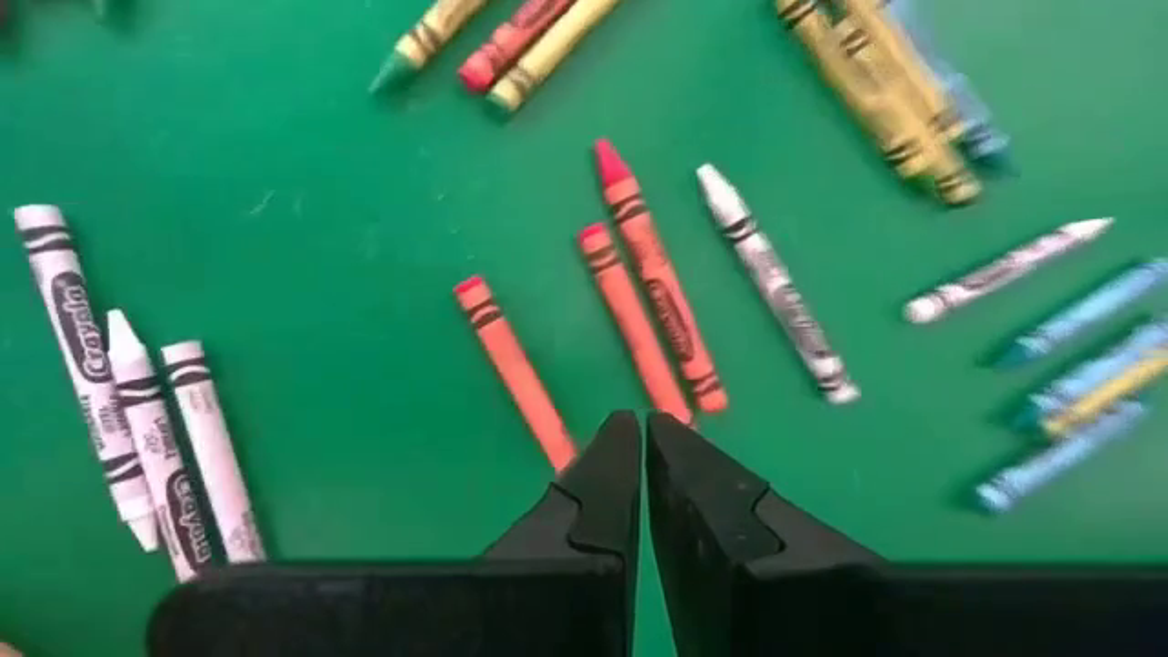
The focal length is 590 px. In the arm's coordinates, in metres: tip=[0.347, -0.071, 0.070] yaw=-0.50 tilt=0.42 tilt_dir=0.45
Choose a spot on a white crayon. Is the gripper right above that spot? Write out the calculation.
White crayon: at (42, 229)
Going straight down, the gripper lands at: (561, 392)
Error right in the image ≈ -0.134 m
Error up in the image ≈ 0.044 m
Image right, in the arm's axes = (cos(yaw), sin(yaw)) = (cos(-0.50), sin(-0.50)) = (0.878, -0.479)
Image up, in the arm's axes = (-sin(yaw), cos(yaw)) = (0.479, 0.878)
Move = error right × image right + error up × image up = -0.134 × (0.878, -0.479) + 0.044 × (0.479, 0.878) = (-0.097, 0.103) m
Goal = tip + move = (0.347, -0.071) + (-0.097, 0.103) = (0.250, 0.032) m
Length of the move = √((-0.097)² + 0.103²) = 0.141 m
Lined up (within 0.02 m)? 0.141 ≥ 0.02, so no
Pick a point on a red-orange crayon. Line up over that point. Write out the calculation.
Red-orange crayon: at (623, 190)
Going straight down, the gripper lands at: (561, 392)
Error right in the image ≈ 0.017 m
Error up in the image ≈ 0.062 m
Image right, in the arm's axes = (cos(yaw), sin(yaw)) = (cos(-0.50), sin(-0.50)) = (0.878, -0.479)
Image up, in the arm's axes = (-sin(yaw), cos(yaw)) = (0.479, 0.878)
Move = error right × image right + error up × image up = 0.017 × (0.878, -0.479) + 0.062 × (0.479, 0.878) = (0.045, 0.046) m
Goal = tip + move = (0.347, -0.071) + (0.045, 0.046) = (0.392, -0.025) m
Length of the move = √(0.045² + 0.046²) = 0.064 m
Lined up to begin with (within 0.02 m)? 0.064 ≥ 0.02, so no
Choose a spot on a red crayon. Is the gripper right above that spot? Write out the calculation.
Red crayon: at (493, 53)
Going straight down, the gripper lands at: (561, 392)
Error right in the image ≈ -0.021 m
Error up in the image ≈ 0.099 m
Image right, in the arm's axes = (cos(yaw), sin(yaw)) = (cos(-0.50), sin(-0.50)) = (0.878, -0.479)
Image up, in the arm's axes = (-sin(yaw), cos(yaw)) = (0.479, 0.878)
Move = error right × image right + error up × image up = -0.021 × (0.878, -0.479) + 0.099 × (0.479, 0.878) = (0.029, 0.097) m
Goal = tip + move = (0.347, -0.071) + (0.029, 0.097) = (0.376, 0.026) m
Length of the move = √(0.029² + 0.097²) = 0.101 m
Lined up (within 0.02 m)? 0.101 ≥ 0.02, so no
